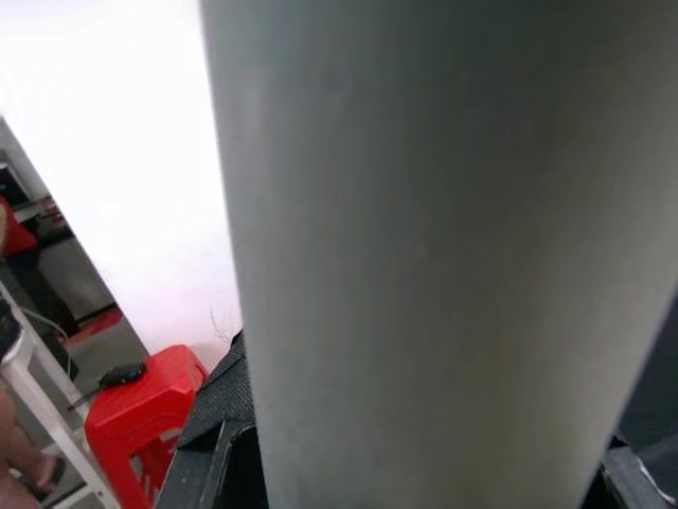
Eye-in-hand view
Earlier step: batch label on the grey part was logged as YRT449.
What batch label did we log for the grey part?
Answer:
The logged batch label was YRT449.
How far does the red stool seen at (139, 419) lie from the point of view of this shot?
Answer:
roughly 38.8 inches
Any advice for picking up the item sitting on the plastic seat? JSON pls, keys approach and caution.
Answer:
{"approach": "get a clear view first, then grip the wider body gently from above", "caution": "go slowly, a person is close by, and check the thin part sticking out isn't snagged"}
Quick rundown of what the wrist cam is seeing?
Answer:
A large, smooth grey surface blocks most of the view, with a bright white wall or panel beside it. On the left there's a red plastic stool with a black object on it, a white frame, and part of a person's bare leg. Black gripper parts show along the bottom edge.
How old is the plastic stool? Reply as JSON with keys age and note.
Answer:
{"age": null, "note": "can't tell the stool's age from a photo"}
